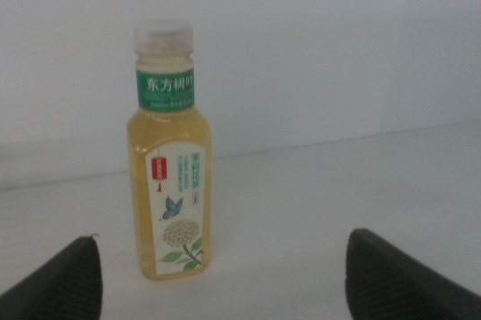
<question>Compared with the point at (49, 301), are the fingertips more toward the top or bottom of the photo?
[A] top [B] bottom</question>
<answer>[A]</answer>
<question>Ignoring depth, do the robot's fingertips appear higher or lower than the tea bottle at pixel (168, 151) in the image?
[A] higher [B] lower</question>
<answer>[B]</answer>
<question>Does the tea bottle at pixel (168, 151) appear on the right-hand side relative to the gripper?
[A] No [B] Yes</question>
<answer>[A]</answer>
